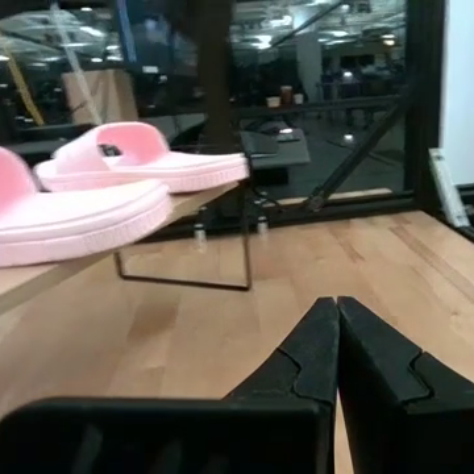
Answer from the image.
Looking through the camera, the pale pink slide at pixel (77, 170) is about 43.8 centimetres away.
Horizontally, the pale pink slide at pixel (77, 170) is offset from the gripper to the left.
